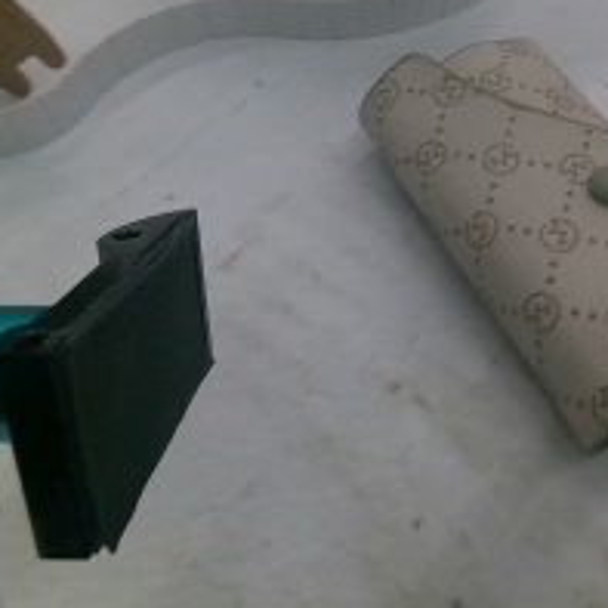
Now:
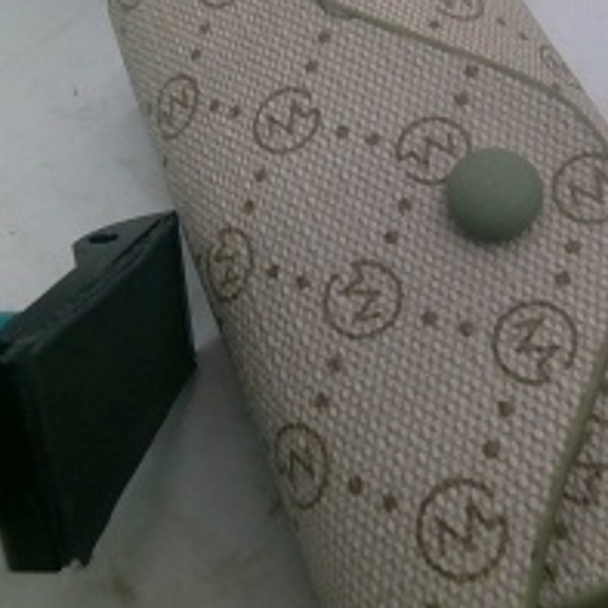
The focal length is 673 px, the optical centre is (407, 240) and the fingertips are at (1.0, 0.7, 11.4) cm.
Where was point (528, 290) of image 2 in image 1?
out of view
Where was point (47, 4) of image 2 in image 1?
[295, 93]
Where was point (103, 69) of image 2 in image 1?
[342, 133]
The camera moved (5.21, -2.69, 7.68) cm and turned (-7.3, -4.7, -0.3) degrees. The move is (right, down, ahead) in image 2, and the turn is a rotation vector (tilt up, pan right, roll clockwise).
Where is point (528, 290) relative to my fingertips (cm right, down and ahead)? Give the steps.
Match in image 1: out of view, so can't triangulate
Estimated depth ≈ 6.8 cm
Right of the camera = (x - centre x) * depth / focal length = (528 - 407) * 6.8 / 673 = 1.2 cm
Down from the camera = (y - centre y) * depth / focal length = (290 - 240) * 6.8 / 673 = 0.5 cm
Offset = (right, down, depth) - fingertips = (1.2, 0.5, 6.8) - (1.0, 0.7, 11.4) = (0.2, -0.2, -4.6) cm
Is that point where the fingertips would close? maybe
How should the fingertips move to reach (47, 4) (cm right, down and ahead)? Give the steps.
Match in image 1: (295, 93)
Lens distortion: small
Corrected for the turn = (295, 93) rotated by (7.3, 4.7, 0.3) degrees = (349, 2)
Disparity in x = 349 - 47 = 302 px
Pixels from centre = 349 - 407 = -58 px
Depth = (focal length * move right - pixels from centre * move ahead) / disparity = (673 * 5.21 - (-58) * 7.68) / 302 = (3506.33 - (-445.44)) / 302 = 3951.77 / 302 = 13.1 cm
Right of the camera = (x - centre x) * depth / focal length = (47 - 407) * 13.1 / 673 = -7.0 cm
Down from the camera = (y - centre y) * depth / focal length = (4 - 240) * 13.1 / 673 = -4.6 cm
Offset = (right, down, depth) - fingertips = (-7.0, -4.6, 13.1) - (1.0, 0.7, 11.4) = (-8.0, -5.3, 1.7) cm
Is that point where the fingertips would close? no
